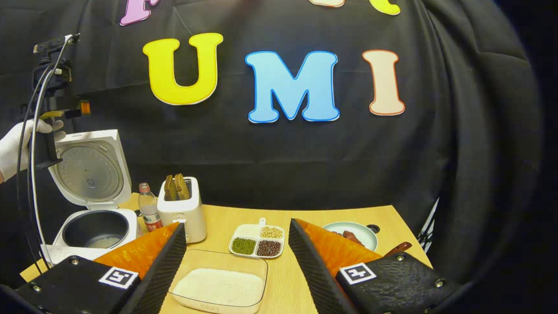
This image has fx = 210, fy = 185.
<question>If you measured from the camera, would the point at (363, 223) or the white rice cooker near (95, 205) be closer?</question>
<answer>The white rice cooker near (95, 205).</answer>
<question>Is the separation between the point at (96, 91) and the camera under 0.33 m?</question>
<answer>No.</answer>
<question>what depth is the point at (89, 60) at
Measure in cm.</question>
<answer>55.7 cm.</answer>
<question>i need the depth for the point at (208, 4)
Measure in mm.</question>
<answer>583 mm.</answer>
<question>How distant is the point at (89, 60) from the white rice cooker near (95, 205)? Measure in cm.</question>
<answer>78.1 cm.</answer>
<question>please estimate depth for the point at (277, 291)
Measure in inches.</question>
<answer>15.9 in.</answer>
